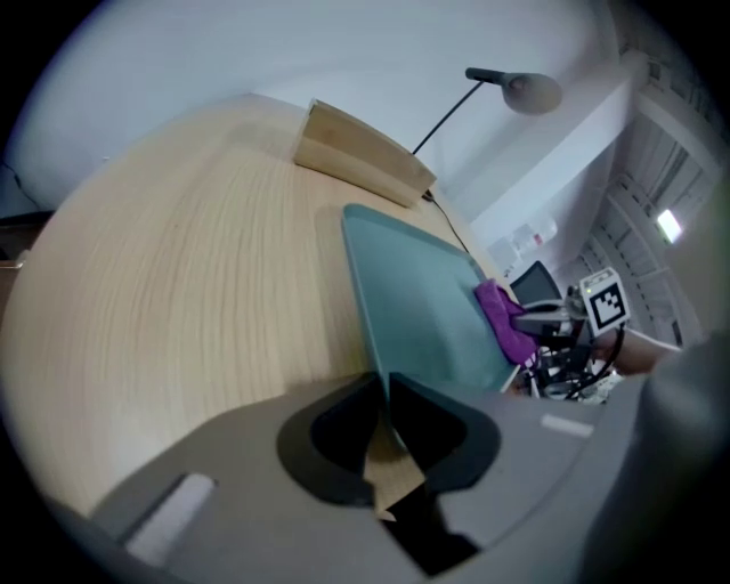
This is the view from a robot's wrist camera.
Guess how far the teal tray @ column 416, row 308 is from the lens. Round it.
It's about 17 cm away.
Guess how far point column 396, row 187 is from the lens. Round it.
It's about 27 cm away.
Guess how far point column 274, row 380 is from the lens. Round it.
It's about 8 cm away.
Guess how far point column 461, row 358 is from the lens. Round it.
It's about 16 cm away.
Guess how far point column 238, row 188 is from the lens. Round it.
It's about 12 cm away.
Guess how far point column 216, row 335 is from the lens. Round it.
It's about 7 cm away.
